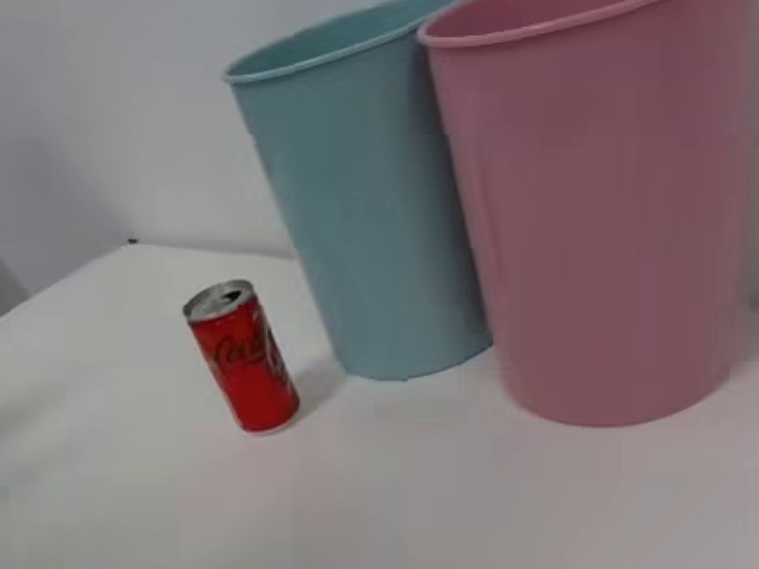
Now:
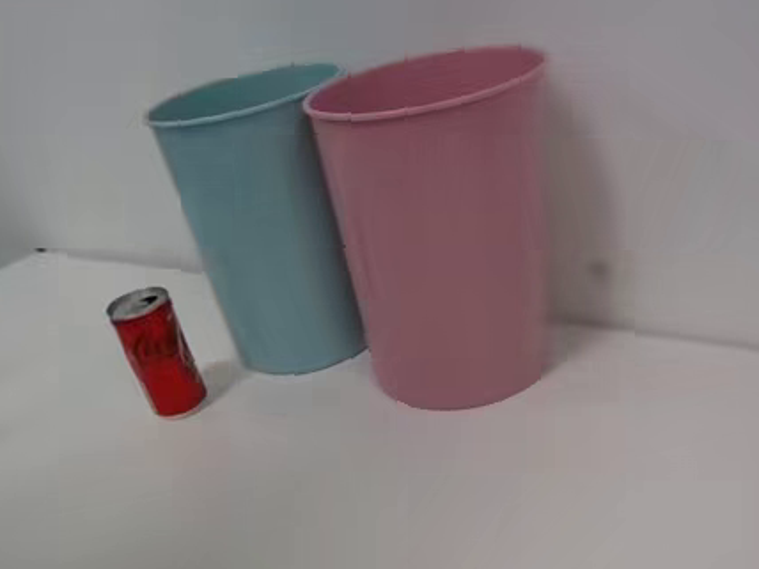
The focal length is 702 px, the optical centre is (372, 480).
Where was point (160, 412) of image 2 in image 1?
[245, 427]
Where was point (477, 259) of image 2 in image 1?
[656, 228]
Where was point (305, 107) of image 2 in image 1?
[421, 35]
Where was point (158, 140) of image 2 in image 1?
[239, 100]
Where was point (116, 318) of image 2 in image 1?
[194, 318]
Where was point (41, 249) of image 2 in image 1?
[133, 239]
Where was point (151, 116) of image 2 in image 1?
[232, 70]
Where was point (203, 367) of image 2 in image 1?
[295, 374]
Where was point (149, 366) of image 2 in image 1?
[232, 373]
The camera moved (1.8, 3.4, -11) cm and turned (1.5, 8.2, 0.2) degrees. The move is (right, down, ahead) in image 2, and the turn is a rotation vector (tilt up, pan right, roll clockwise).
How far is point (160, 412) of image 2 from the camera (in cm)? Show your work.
Same point in image 1: (245, 427)
Lens distortion: small
With the camera's turn undone = (245, 427) rotated by (-1.5, -8.2, -0.2) degrees = (138, 444)
Parallax in y = 444 - 412 = 32 px
Pixels from centre = 444 - 480 = -36 px
Depth = (focal length * move down - pixels from centre * move ahead) / parallax = (702 * 3.4 - (-36) * (-11)) / 32 = (2386.8 - 396) / 32 = 1990.8 / 32 = 62.2 cm
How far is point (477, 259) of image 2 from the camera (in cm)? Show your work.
Same point in image 1: (656, 228)
Lens distortion: small
With the camera's turn undone = (656, 228) rotated by (-1.5, -8.2, -0.2) degrees = (542, 259)
Parallax in x = 542 - 477 = 65 px
Pixels from centre = 542 - 372 = 170 px
Depth = (focal length * move right - pixels from centre * move ahead) / parallax = (702 * 1.8 - 170 * (-11)) / 65 = (1263.6 - (-1870)) / 65 = 3133.6 / 65 = 48.2 cm
